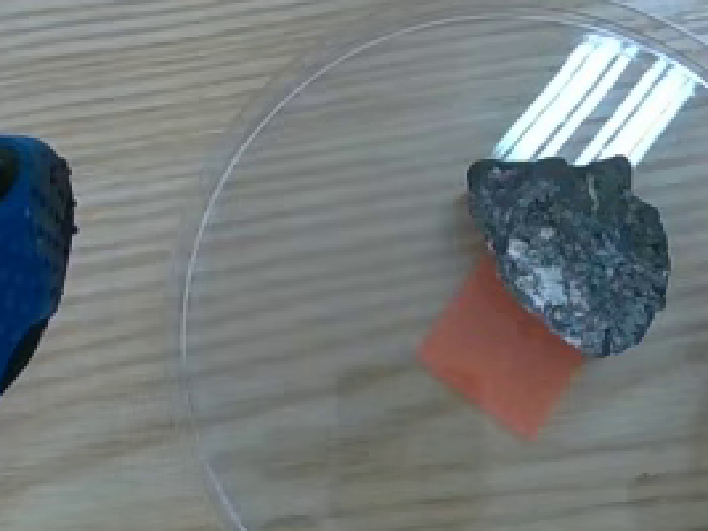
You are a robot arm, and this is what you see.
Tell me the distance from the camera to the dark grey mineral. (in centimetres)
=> 13.9 centimeters
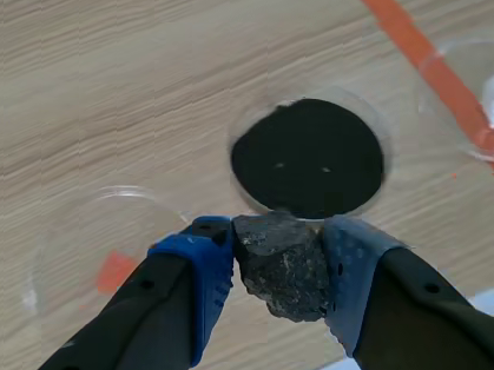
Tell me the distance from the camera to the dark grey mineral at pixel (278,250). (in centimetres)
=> 14.1 centimeters
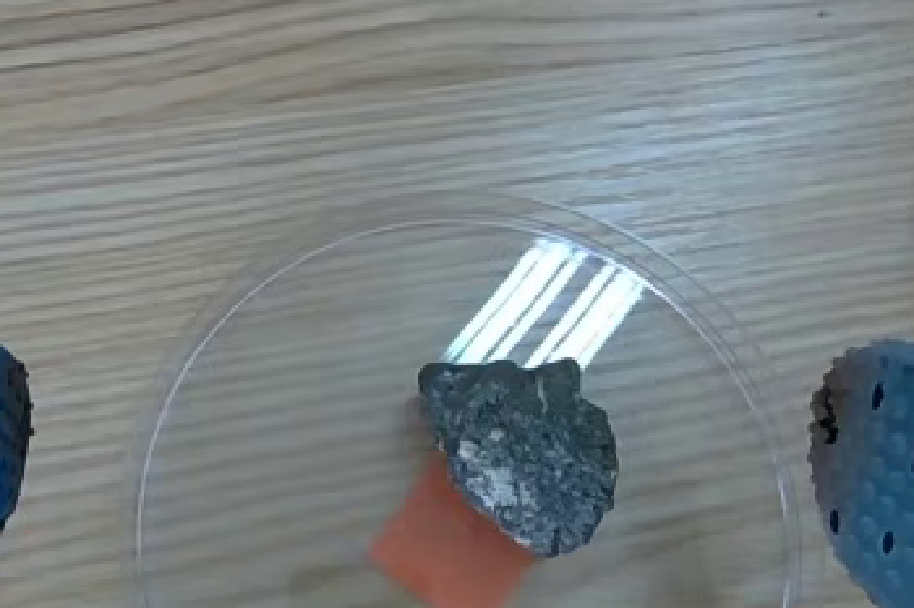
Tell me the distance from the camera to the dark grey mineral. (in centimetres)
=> 14.0 centimeters
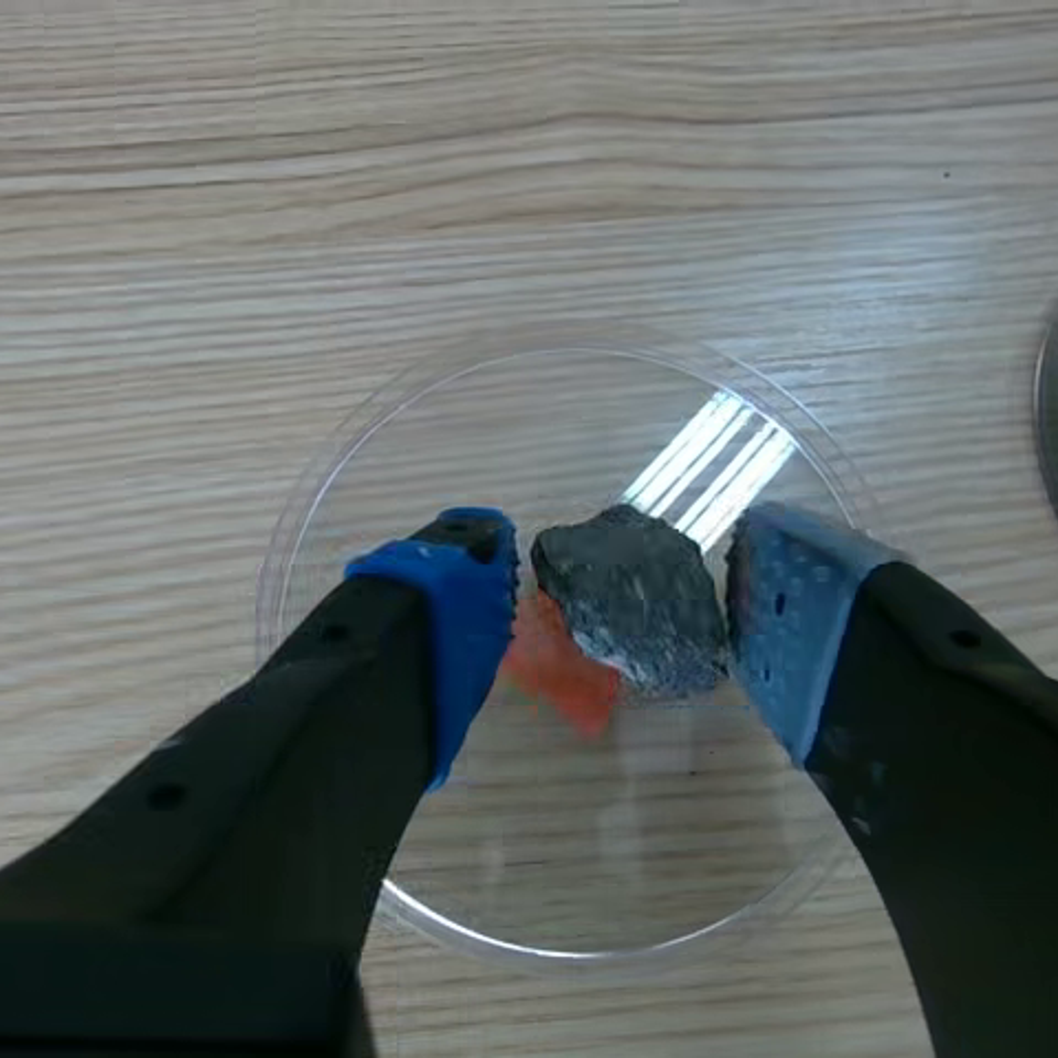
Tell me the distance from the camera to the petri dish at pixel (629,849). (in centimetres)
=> 12.5 centimeters
